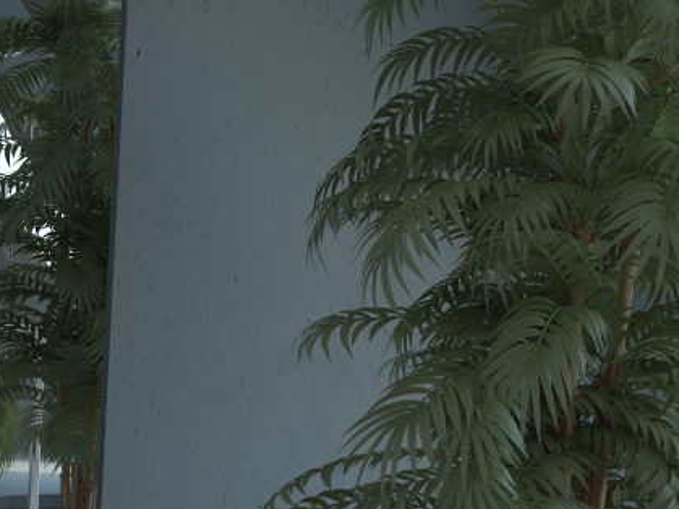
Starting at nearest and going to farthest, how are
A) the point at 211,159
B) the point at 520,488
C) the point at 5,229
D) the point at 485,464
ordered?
the point at 485,464
the point at 520,488
the point at 5,229
the point at 211,159

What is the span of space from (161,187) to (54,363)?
0.44 metres

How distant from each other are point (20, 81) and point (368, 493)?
1.28 m

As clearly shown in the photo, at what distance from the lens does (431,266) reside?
3475 millimetres

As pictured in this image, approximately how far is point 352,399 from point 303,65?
78cm

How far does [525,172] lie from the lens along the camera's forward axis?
7.48 ft

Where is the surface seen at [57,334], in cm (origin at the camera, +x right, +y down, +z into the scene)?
(-59, 17, 300)

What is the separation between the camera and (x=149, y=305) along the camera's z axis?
3.09m

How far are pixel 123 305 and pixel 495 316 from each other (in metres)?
0.98

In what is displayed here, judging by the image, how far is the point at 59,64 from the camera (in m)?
3.00

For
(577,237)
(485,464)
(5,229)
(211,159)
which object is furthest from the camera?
(211,159)

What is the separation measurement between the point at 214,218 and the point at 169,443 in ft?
1.65

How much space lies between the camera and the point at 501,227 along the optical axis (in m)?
2.36

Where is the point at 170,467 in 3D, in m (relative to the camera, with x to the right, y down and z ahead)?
(-0.37, 0.47, 3.12)

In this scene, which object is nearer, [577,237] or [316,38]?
[577,237]

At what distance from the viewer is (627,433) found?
88.5 inches

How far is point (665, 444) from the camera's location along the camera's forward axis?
7.08ft

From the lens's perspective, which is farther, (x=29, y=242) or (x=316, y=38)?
(x=316, y=38)

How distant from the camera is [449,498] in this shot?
1954mm

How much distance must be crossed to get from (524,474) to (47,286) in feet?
4.14

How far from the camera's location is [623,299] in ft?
7.59

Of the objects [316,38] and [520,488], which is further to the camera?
[316,38]

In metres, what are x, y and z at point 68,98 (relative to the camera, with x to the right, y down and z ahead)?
(-0.56, -0.32, 3.01)
